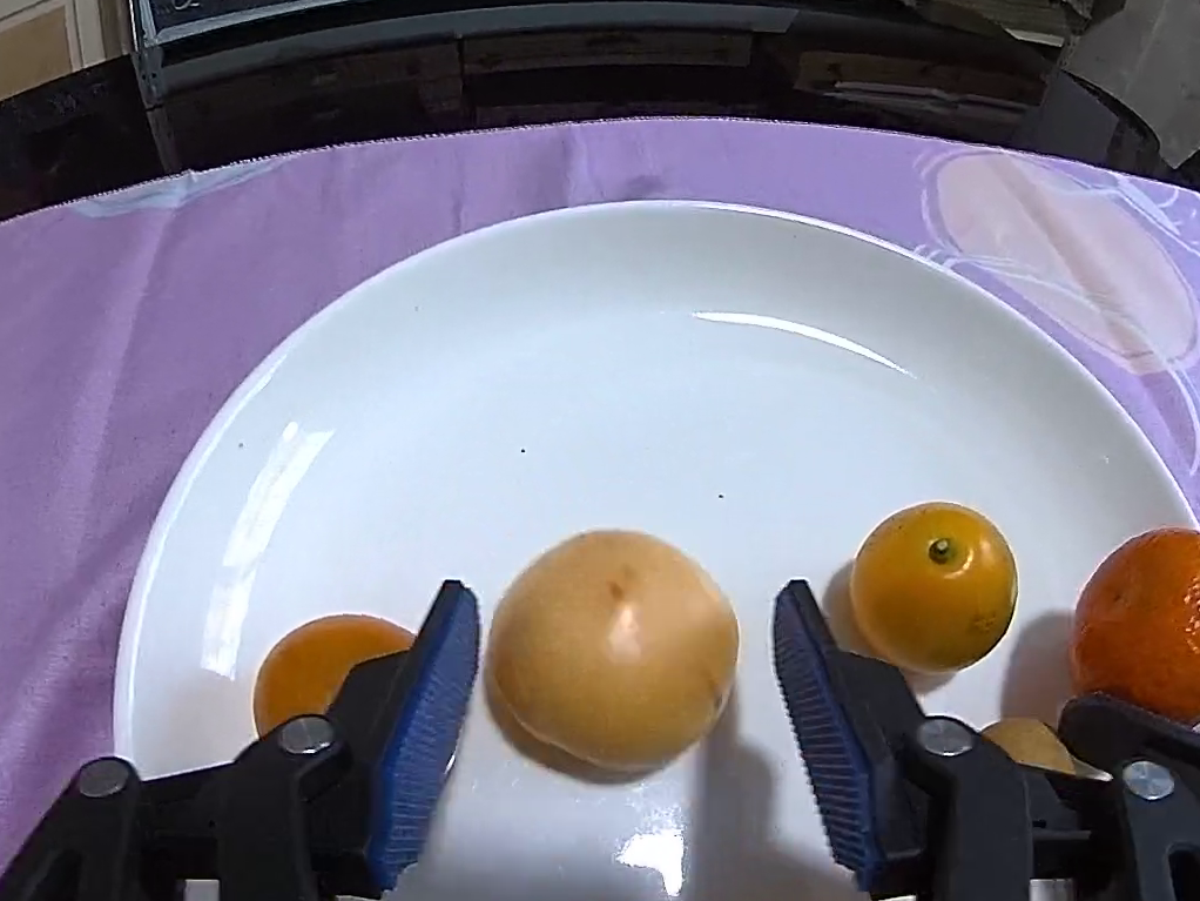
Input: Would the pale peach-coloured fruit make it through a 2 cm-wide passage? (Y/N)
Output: N
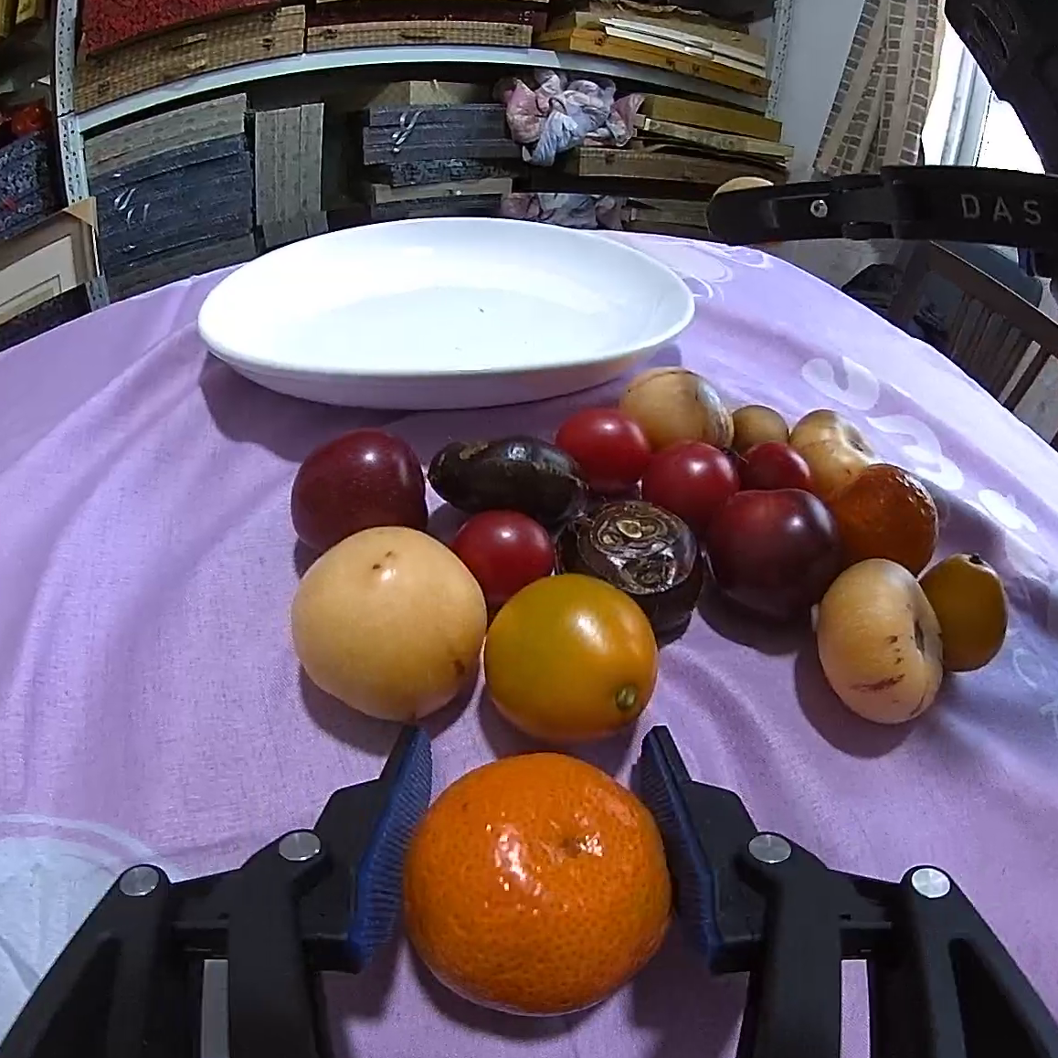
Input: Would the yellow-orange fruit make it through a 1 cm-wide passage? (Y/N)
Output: N
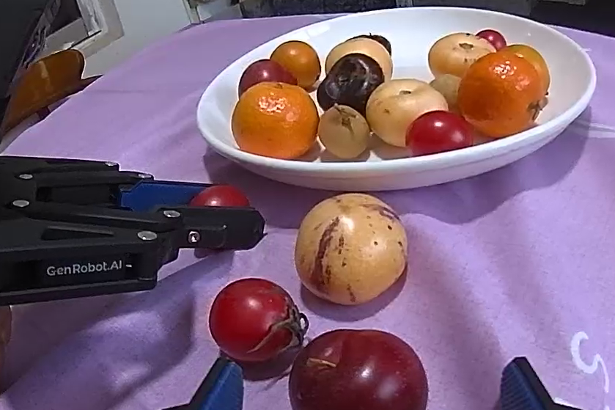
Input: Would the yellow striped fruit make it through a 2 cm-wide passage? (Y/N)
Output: N
